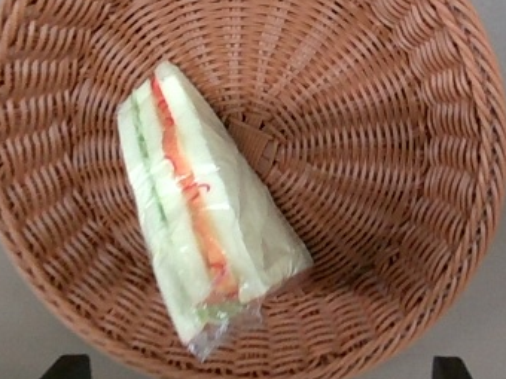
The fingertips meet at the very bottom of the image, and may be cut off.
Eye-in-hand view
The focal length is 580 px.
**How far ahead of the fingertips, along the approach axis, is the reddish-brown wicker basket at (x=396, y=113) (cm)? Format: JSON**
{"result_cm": 18.9}

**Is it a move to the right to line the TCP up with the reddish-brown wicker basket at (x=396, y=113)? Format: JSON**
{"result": true}

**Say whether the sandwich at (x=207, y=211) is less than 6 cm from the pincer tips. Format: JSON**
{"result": false}

